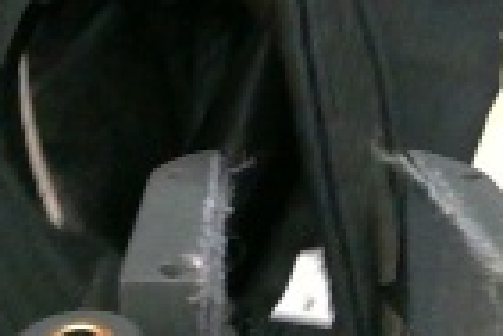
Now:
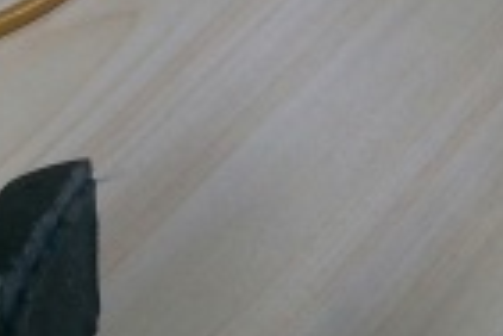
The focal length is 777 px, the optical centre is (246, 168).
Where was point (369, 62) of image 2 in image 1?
out of view
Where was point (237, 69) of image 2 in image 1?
out of view
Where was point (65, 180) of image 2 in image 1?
on the gripper
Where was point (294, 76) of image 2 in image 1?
out of view
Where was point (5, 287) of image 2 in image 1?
on the gripper
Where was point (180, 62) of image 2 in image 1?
out of view
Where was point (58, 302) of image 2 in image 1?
on the gripper
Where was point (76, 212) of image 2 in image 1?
on the gripper
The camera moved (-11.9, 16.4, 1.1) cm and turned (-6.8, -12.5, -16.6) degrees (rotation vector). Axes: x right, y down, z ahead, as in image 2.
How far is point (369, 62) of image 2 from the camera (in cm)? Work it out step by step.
Match in image 1: out of view, so can't triangulate
Estimated depth ≈ 20.0 cm
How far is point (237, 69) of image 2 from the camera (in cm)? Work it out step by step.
Match in image 1: out of view, so can't triangulate
Estimated depth ≈ 19.7 cm
